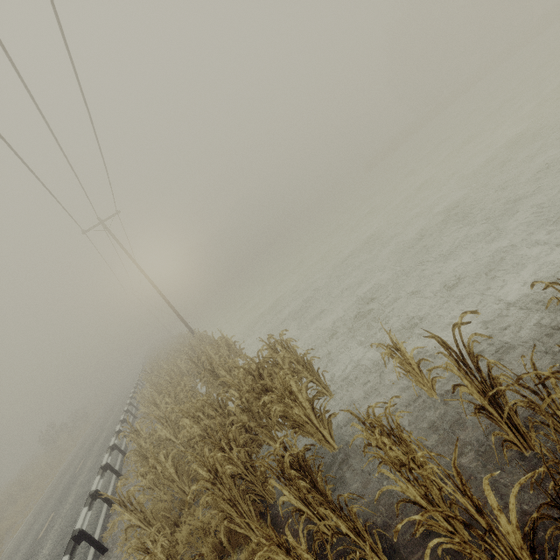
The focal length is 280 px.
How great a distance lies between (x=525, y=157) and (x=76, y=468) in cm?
2821

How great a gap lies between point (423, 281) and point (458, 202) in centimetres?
521

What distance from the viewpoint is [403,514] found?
3613 millimetres

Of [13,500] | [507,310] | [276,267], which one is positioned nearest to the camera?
[507,310]

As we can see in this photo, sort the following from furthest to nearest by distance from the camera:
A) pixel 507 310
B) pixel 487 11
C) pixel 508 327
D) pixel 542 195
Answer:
1. pixel 487 11
2. pixel 542 195
3. pixel 507 310
4. pixel 508 327

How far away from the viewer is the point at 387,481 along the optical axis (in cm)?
411

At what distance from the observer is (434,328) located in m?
6.14

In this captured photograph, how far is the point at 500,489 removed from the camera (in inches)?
124

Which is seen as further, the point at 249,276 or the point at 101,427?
the point at 249,276

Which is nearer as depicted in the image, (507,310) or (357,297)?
(507,310)

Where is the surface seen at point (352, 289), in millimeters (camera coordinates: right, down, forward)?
(2927, 372, 11352)

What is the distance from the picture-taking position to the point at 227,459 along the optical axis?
498cm

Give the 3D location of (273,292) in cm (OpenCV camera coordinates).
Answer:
(-55, 106, 2341)

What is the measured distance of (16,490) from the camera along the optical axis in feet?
78.1

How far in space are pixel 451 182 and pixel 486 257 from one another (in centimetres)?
884

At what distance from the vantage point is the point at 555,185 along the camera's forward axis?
7418 millimetres

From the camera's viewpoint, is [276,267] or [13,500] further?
[276,267]

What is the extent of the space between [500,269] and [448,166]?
13726 millimetres

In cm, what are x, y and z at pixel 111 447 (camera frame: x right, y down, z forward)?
(-764, 760, 1270)

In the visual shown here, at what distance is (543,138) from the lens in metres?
10.4
